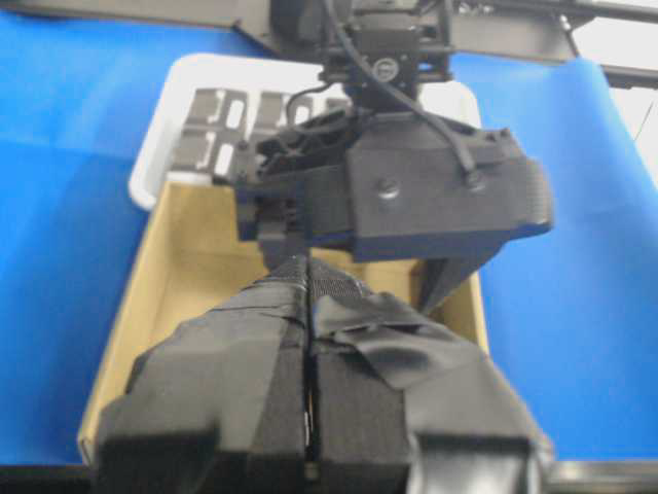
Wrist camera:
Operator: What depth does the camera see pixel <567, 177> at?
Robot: 63.6 centimeters.
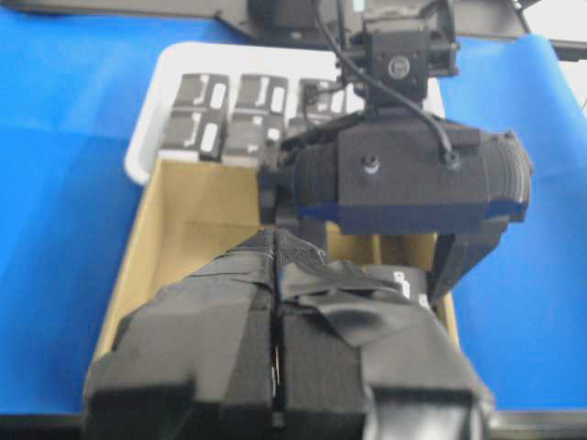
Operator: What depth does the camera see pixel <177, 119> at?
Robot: 53.7 centimeters.
